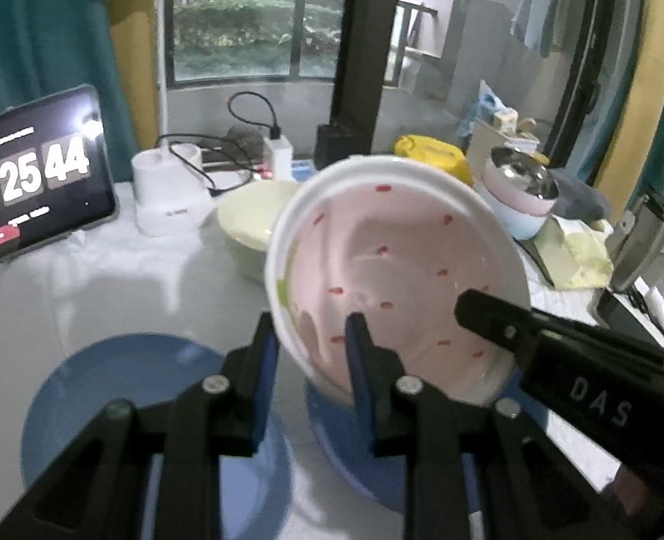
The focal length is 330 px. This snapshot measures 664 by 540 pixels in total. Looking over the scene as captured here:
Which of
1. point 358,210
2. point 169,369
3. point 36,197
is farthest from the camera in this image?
point 36,197

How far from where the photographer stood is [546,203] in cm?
35.4

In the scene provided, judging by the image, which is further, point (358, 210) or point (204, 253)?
point (204, 253)

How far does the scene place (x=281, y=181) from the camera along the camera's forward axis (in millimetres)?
347

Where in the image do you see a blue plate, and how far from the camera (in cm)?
[94,382], 19.2 cm

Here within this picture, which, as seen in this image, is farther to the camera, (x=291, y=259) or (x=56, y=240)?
(x=56, y=240)

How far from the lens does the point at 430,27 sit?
48.9 cm

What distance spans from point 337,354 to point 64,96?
419 millimetres

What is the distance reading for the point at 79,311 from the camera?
0.253 metres

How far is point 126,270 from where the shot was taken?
302 millimetres

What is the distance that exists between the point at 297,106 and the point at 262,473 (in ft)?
1.932

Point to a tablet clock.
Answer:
(24, 180)

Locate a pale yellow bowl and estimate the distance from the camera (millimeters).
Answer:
[248,223], 345 millimeters

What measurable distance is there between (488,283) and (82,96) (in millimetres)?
455

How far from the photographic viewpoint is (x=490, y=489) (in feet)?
0.187

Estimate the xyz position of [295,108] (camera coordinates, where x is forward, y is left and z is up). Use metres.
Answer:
(0.568, 0.066, 0.307)

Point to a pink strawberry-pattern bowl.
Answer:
[398,271]

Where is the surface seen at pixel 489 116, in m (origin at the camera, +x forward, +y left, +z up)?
(0.467, -0.275, 0.253)

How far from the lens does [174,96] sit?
1.485 ft

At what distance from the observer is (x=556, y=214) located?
1.456 ft

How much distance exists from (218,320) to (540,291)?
0.389 metres
